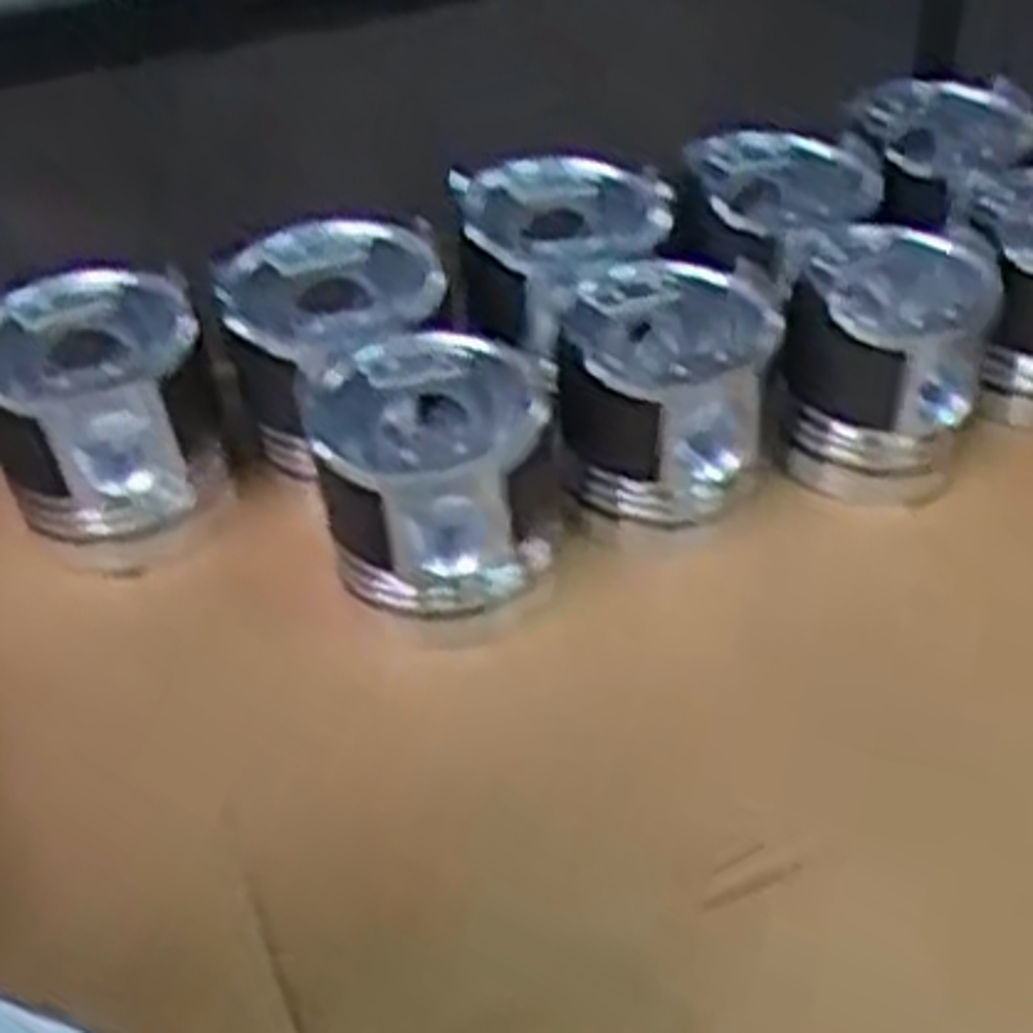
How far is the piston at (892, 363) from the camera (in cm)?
83.5
